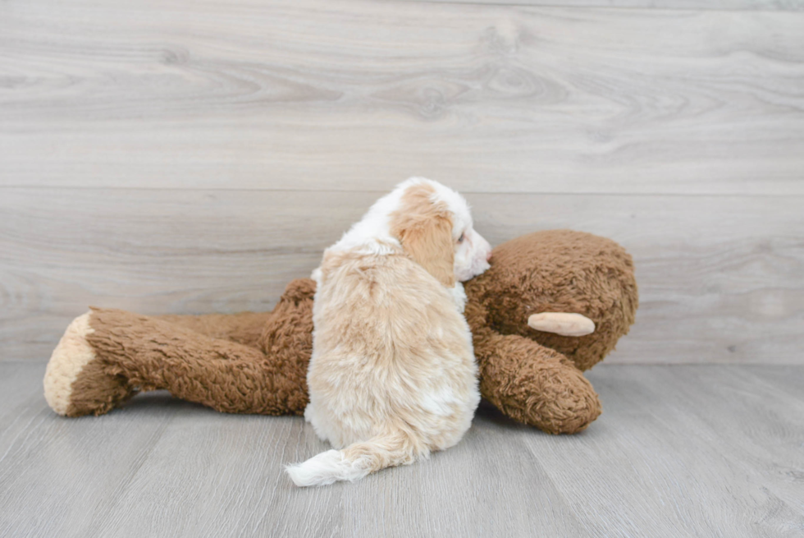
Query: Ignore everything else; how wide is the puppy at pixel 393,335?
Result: 15.1cm
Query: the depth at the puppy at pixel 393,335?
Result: 70.7cm
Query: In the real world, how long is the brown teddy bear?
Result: 60.6cm
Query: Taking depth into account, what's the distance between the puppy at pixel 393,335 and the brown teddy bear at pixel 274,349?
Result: 15.6cm
